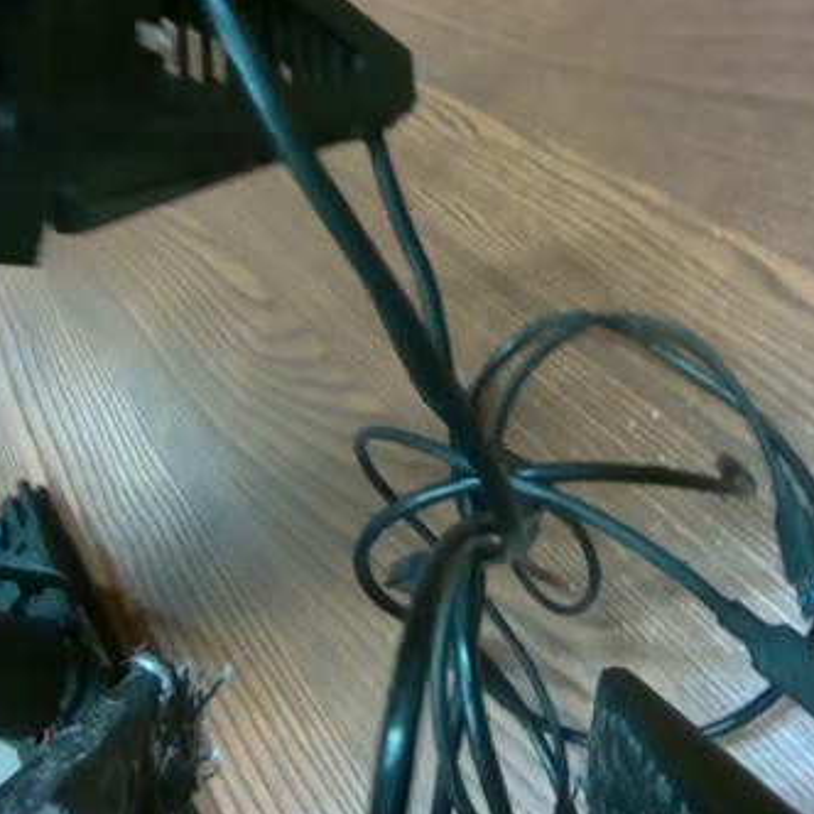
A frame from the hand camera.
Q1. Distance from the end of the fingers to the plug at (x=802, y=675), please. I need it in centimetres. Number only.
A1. 22.9

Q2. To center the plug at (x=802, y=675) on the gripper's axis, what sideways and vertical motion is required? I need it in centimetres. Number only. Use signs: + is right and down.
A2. (13.6, 12.3)

